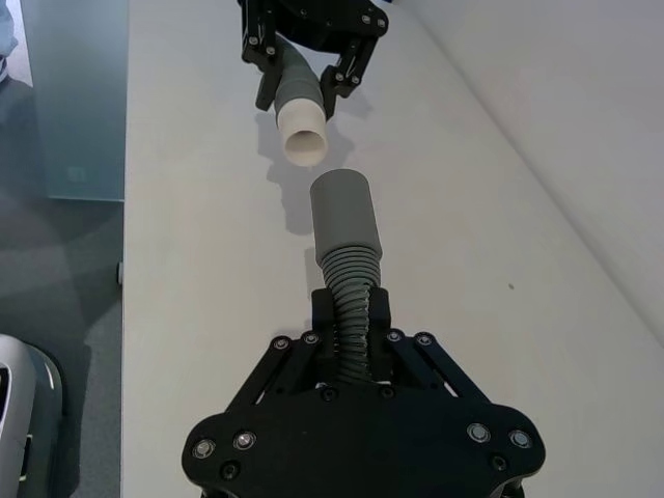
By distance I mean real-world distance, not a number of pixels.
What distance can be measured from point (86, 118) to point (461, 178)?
914mm

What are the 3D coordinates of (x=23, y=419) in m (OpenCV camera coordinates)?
(-0.485, 0.267, 0.630)

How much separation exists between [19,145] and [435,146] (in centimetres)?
125.6

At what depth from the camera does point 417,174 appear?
0.472 metres

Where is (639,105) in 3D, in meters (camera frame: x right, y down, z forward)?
(0.336, -0.158, 0.443)

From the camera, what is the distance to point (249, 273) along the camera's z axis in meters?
0.291

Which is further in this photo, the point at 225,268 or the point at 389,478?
the point at 225,268

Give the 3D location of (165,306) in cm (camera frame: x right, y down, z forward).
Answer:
(-10.5, 3.6, 25.3)

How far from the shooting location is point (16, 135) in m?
1.204

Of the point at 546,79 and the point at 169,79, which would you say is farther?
the point at 546,79

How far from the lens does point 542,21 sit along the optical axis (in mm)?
562

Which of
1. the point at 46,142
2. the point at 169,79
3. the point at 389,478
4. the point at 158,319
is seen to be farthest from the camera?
the point at 46,142

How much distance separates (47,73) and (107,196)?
0.374 metres

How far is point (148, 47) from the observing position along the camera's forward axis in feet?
1.396

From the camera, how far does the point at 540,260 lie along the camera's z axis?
17.36 inches

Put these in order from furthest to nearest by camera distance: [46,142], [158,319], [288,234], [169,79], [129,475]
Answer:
[46,142] > [169,79] > [288,234] > [158,319] > [129,475]

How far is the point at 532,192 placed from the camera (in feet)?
1.724

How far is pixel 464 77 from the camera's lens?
0.700 meters

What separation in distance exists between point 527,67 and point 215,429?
64.8 cm

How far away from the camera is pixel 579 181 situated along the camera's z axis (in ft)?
1.682

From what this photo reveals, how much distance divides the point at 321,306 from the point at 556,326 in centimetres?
31.0

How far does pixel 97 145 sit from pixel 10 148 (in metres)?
0.360

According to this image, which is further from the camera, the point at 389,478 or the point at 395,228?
the point at 395,228
